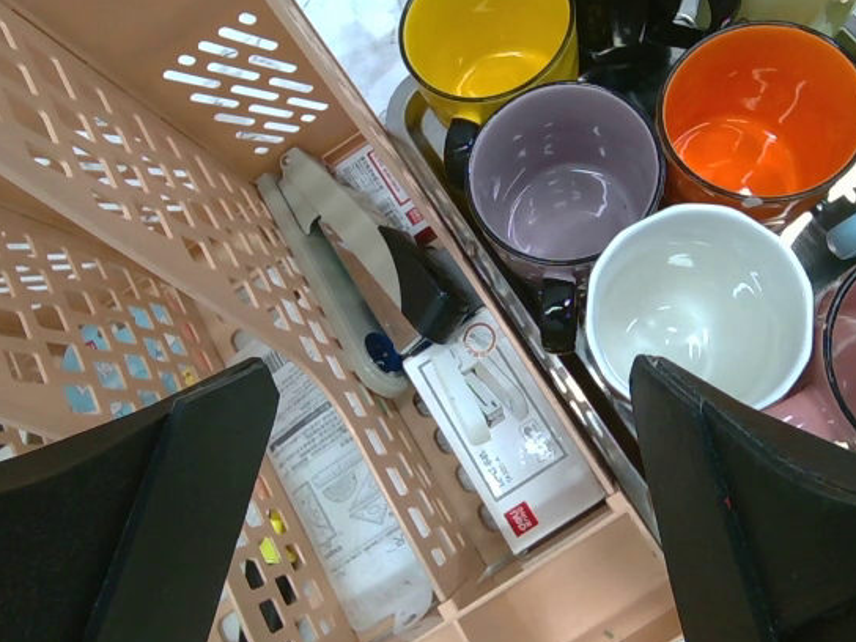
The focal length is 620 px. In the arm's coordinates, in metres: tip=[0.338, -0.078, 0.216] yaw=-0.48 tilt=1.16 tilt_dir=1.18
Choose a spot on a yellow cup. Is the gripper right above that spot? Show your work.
Yellow cup: at (487, 27)
Where the gripper would land: (528, 421)
Gap right in the picture ≈ -0.017 m
Gap up in the picture ≈ 0.222 m
Picture right, in the arm's axes = (cos(yaw), sin(yaw)) = (cos(-0.48), sin(-0.48)) = (0.887, -0.462)
Picture up, in the arm's axes = (-sin(yaw), cos(yaw)) = (0.462, 0.887)
Move = gap right * picture right + gap up * picture up = -0.017 * (0.887, -0.462) + 0.222 * (0.462, 0.887) = (0.087, 0.205) m
Target = tip + move = (0.338, -0.078) + (0.087, 0.205) = (0.425, 0.127) m
Distance to move = sqrt(0.087^2 + 0.205^2) = 0.223 m
Lined up (within 0.02 m)? 0.223 >= 0.02, so no
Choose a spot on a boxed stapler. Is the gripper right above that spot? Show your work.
Boxed stapler: at (483, 428)
Where the gripper would land: (528, 421)
Gap right in the picture ≈ -0.022 m
Gap up in the picture ≈ -0.003 m
Picture right, in the arm's axes = (cos(yaw), sin(yaw)) = (cos(-0.48), sin(-0.48)) = (0.887, -0.462)
Picture up, in the arm's axes = (-sin(yaw), cos(yaw)) = (0.462, 0.887)
Move = gap right * picture right + gap up * picture up = -0.022 * (0.887, -0.462) + (-0.003) * (0.462, 0.887) = (-0.021, 0.008) m
Target = tip + move = (0.338, -0.078) + (-0.021, 0.008) = (0.317, -0.070) m
Distance to move = sqrt((-0.021)^2 + 0.008^2) = 0.022 m
Lined up (within 0.02 m)? 0.022 >= 0.02, so no
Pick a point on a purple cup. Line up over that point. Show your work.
Purple cup: at (565, 177)
Where the gripper would land: (528, 421)
Gap right in the picture ≈ 0.023 m
Gap up in the picture ≈ 0.137 m
Picture right, in the arm's axes = (cos(yaw), sin(yaw)) = (cos(-0.48), sin(-0.48)) = (0.887, -0.462)
Picture up, in the arm's axes = (-sin(yaw), cos(yaw)) = (0.462, 0.887)
Move = gap right * picture right + gap up * picture up = 0.023 * (0.887, -0.462) + 0.137 * (0.462, 0.887) = (0.084, 0.111) m
Target = tip + move = (0.338, -0.078) + (0.084, 0.111) = (0.422, 0.033) m
Distance to move = sqrt(0.084^2 + 0.111^2) = 0.139 m
Lined up to begin with (within 0.02 m)? 0.139 >= 0.02, so no
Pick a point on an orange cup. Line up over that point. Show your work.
Orange cup: at (763, 106)
Where the gripper would land: (528, 421)
Gap right in the picture ≈ 0.128 m
Gap up in the picture ≈ 0.157 m
Picture right, in the arm's axes = (cos(yaw), sin(yaw)) = (cos(-0.48), sin(-0.48)) = (0.887, -0.462)
Picture up, in the arm's axes = (-sin(yaw), cos(yaw)) = (0.462, 0.887)
Move = gap right * picture right + gap up * picture up = 0.128 * (0.887, -0.462) + 0.157 * (0.462, 0.887) = (0.186, 0.080) m
Target = tip + move = (0.338, -0.078) + (0.186, 0.080) = (0.524, 0.002) m
Distance to move = sqrt(0.186^2 + 0.080^2) = 0.202 m
Lined up to begin with (within 0.02 m)? 0.202 >= 0.02, so no
